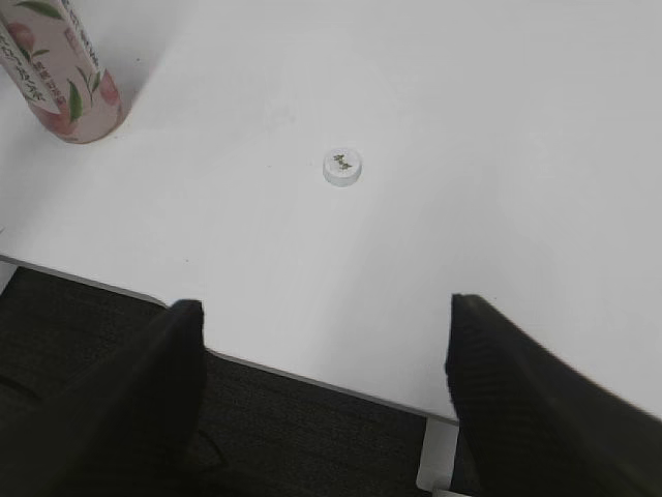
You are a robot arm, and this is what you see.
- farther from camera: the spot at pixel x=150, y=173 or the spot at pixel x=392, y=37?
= spot at pixel x=392, y=37
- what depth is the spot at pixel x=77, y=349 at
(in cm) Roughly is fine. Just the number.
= 113
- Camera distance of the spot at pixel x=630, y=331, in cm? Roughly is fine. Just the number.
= 34
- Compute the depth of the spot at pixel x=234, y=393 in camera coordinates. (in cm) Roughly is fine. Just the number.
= 108
